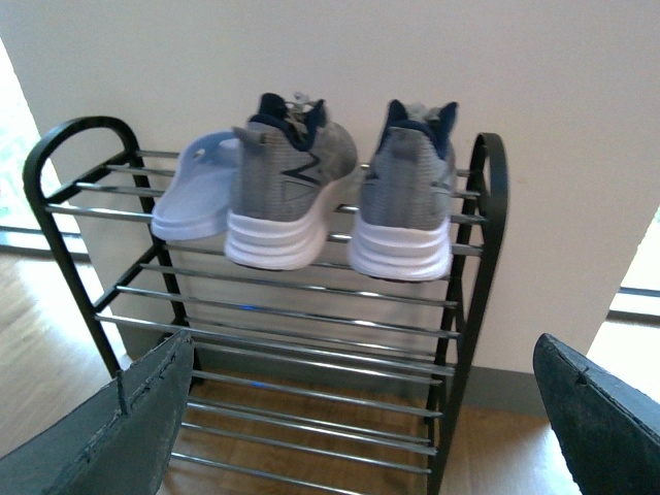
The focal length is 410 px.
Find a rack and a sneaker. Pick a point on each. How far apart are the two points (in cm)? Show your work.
Rack: at (390, 348), depth ≈ 71.1 cm
Sneaker: at (299, 159), depth ≈ 32.8 cm
Gap in the image plane ≈ 27.2 cm
Depth gap = 71.1 − 32.8 = 38.3 cm
Straight-line distance = √(gap in the image plane² + depth gap²) = √(27.2² + 38.3²) = 47.0 cm
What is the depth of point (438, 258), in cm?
32.2
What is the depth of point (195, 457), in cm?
76.6
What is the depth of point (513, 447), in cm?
75.7
